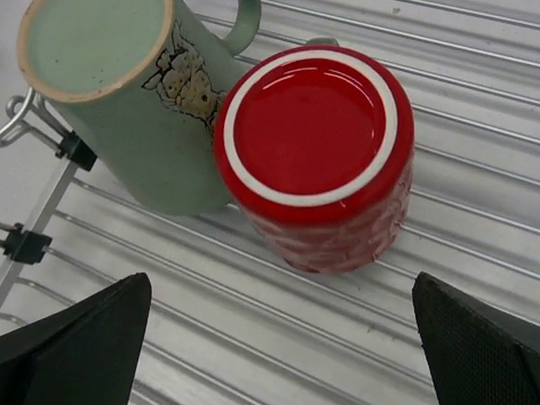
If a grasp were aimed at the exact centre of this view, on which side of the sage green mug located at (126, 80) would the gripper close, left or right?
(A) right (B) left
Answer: (A)
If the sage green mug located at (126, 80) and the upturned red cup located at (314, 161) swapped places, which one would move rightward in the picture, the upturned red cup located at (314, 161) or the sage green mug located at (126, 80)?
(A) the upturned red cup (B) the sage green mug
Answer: (B)
